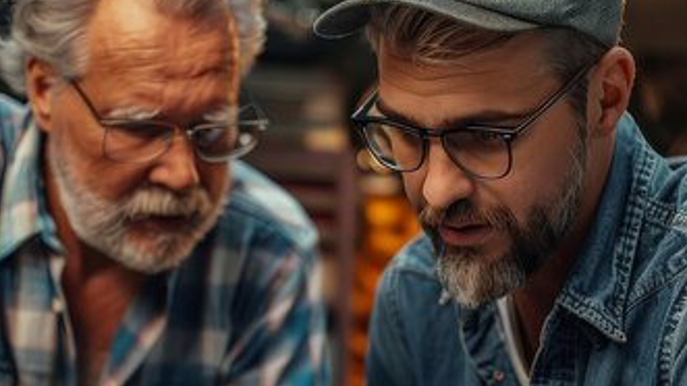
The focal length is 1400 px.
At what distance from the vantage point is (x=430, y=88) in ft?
4.47

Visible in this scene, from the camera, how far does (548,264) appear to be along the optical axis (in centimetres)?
149

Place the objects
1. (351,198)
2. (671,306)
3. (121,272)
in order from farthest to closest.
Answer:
(351,198), (121,272), (671,306)

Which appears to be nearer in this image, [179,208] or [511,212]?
[511,212]

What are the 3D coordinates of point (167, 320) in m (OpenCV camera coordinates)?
(-0.25, 0.18, 1.96)

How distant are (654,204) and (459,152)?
8.9 inches

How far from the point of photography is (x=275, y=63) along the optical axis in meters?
6.30

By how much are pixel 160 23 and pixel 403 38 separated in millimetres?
598

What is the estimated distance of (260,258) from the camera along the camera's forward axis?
2037 millimetres

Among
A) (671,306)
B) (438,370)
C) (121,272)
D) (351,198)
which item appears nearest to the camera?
(671,306)

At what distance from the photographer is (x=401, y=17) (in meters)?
1.39

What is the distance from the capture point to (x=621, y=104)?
57.4 inches

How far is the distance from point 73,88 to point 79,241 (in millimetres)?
228

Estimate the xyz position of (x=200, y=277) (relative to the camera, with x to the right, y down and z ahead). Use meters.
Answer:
(-0.20, 0.12, 2.00)

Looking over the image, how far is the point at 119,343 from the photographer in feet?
6.31

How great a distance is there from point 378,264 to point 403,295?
13.7 ft

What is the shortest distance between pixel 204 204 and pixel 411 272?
12.3 inches

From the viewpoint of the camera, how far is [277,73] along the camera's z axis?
6.33 meters

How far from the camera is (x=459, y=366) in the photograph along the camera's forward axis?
1643 millimetres

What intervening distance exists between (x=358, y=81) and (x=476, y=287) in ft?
16.7

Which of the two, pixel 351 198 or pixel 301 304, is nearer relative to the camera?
pixel 301 304

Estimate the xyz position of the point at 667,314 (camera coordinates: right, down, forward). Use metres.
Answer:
(0.31, 0.12, 1.34)

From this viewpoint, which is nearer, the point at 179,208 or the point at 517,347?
the point at 517,347
